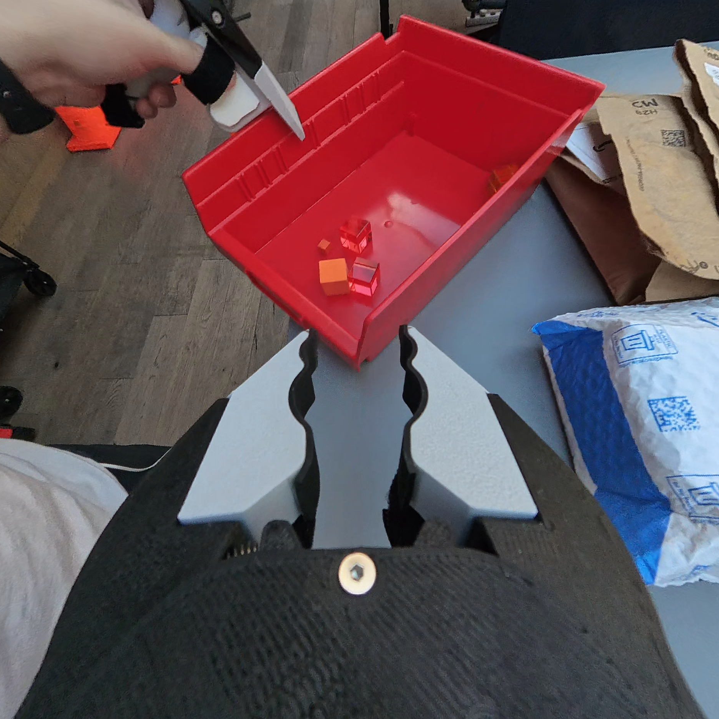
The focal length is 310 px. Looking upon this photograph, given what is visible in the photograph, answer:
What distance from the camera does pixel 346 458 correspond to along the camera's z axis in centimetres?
26.1

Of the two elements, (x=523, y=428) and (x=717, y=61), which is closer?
(x=523, y=428)

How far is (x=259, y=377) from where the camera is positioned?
10.2cm

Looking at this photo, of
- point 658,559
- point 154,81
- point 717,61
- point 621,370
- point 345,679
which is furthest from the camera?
point 717,61

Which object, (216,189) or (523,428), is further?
(216,189)

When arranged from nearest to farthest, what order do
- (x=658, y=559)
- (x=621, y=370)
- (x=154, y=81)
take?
(x=658, y=559) < (x=621, y=370) < (x=154, y=81)

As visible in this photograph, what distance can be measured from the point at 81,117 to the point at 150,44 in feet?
8.275

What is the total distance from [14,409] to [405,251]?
1.810 meters

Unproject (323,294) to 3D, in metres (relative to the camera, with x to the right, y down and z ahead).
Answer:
(-0.036, -0.067, 0.318)

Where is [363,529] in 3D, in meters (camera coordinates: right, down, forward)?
(0.003, 0.131, 0.240)

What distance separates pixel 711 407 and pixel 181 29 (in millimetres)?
422

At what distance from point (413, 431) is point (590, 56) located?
0.616 m

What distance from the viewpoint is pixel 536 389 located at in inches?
10.39

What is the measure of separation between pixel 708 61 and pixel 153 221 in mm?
2029

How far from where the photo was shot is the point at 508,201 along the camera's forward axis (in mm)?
250

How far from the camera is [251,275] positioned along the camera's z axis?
281mm

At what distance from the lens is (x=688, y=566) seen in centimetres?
14.8

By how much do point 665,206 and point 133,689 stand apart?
1.200 feet

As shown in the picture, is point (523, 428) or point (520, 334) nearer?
point (523, 428)

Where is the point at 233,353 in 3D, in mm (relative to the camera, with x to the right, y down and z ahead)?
(-525, -29, 1304)

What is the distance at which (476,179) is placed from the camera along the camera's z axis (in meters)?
0.352

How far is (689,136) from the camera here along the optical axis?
26.7cm

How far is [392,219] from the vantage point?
0.343 meters
